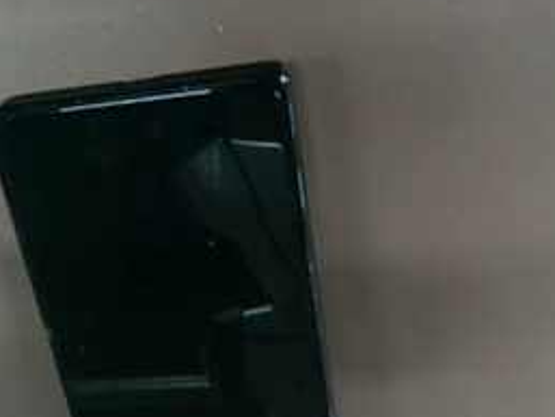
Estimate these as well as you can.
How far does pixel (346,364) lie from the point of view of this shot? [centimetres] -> 23.9 centimetres
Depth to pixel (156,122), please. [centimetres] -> 19.7 centimetres
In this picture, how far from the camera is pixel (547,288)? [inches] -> 9.0 inches
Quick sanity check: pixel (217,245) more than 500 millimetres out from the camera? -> no
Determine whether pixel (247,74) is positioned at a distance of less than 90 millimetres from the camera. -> no
